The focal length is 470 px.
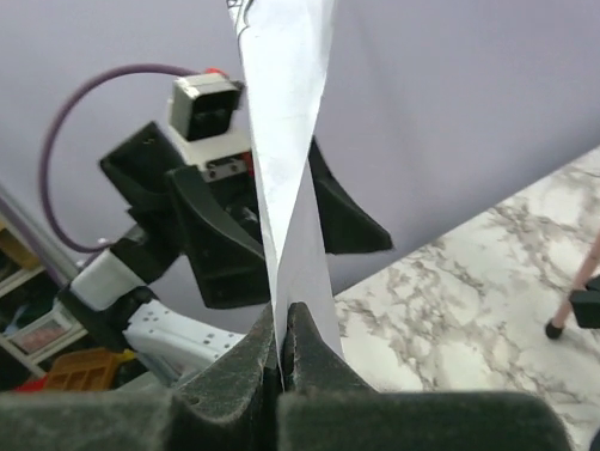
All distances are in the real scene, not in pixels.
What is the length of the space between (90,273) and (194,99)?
1.134 feet

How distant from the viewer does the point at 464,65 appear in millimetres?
761

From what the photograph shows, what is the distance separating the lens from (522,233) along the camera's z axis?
725 mm

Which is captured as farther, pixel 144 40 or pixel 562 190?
pixel 562 190

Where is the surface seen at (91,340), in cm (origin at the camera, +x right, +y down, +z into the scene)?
(-109.0, 60.1, 242.9)

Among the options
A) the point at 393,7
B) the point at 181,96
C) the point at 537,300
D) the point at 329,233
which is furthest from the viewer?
the point at 393,7

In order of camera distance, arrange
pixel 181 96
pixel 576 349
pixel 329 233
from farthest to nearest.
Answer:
pixel 576 349
pixel 329 233
pixel 181 96

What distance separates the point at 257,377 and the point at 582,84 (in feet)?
3.004

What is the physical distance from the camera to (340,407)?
0.033 meters

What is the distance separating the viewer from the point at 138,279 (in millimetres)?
508

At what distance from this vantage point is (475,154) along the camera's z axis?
2.703 ft

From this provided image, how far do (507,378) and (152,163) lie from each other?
0.459 meters

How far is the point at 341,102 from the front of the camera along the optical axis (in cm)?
75.3

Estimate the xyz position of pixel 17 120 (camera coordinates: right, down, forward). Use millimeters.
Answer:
(-410, -152, 691)

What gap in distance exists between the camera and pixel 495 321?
0.616 metres

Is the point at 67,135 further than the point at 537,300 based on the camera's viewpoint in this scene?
Yes

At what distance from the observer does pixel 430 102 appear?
0.776 m

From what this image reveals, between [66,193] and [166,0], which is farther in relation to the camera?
[66,193]

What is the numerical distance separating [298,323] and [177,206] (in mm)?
217

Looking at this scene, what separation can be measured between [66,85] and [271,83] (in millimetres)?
686

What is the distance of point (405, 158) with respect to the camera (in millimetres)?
807

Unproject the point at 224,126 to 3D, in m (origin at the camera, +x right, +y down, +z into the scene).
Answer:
(-0.057, -0.075, 0.360)

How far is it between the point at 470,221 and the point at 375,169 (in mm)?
191
